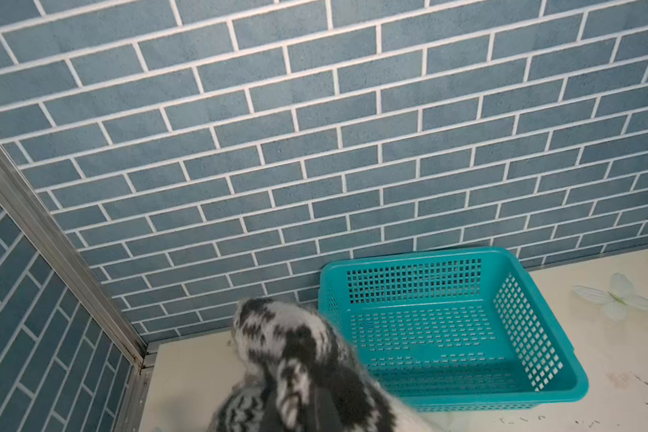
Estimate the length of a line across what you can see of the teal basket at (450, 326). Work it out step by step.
True span ≈ 25.1 cm
Opposite edges: (445, 250), (459, 410)
Span in pixels = √((459 - 445)² + (410 - 250)²) = 161 px
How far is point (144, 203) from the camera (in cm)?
56.7
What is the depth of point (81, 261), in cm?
61.5
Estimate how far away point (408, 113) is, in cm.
51.2
